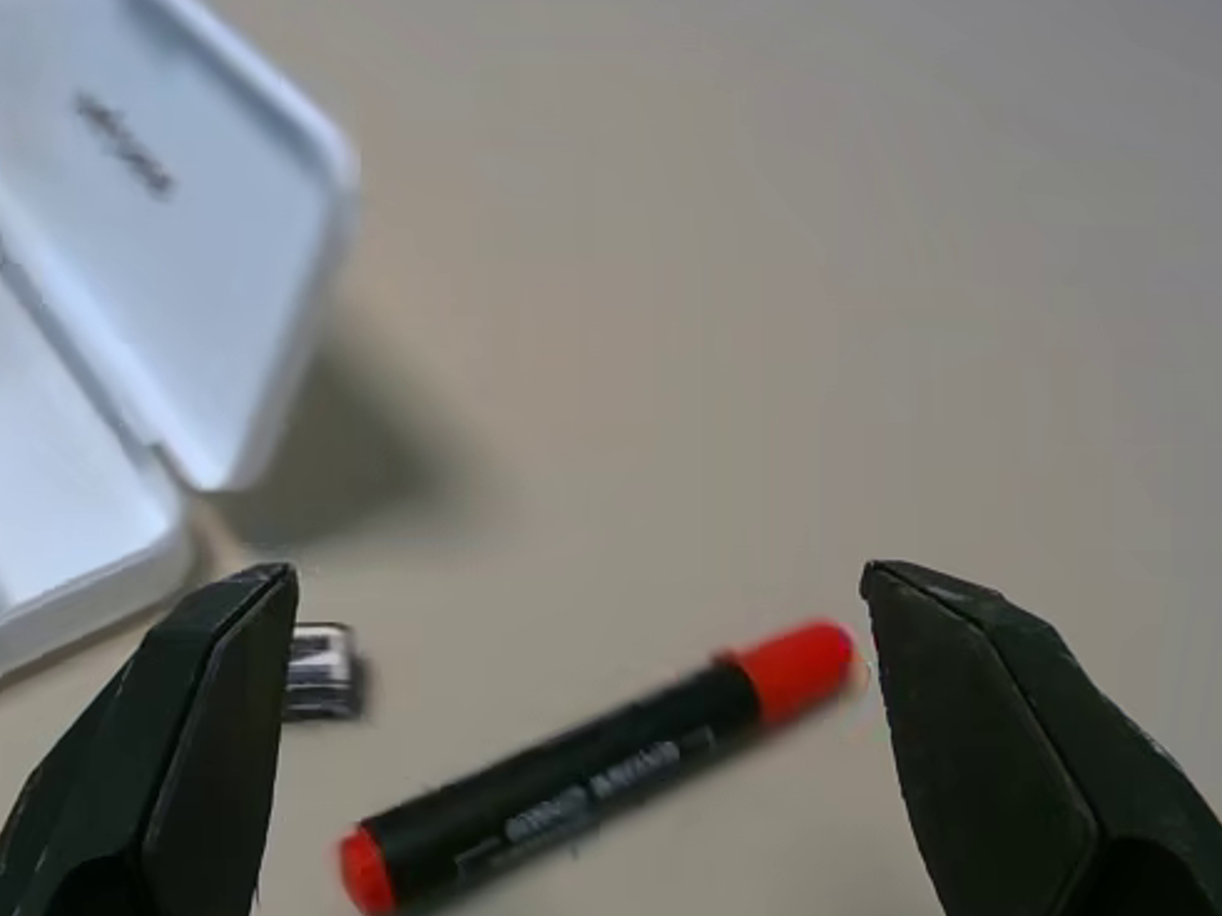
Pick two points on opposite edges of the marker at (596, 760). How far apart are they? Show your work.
Physical size ≈ 1.7 cm
Endpoints: (581, 728), (618, 807)
Size in pixels = √((618 − 581)² + (807 − 728)²) = 87 px
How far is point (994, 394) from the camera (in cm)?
31.0
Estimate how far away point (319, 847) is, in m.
0.186
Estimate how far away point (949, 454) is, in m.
0.288
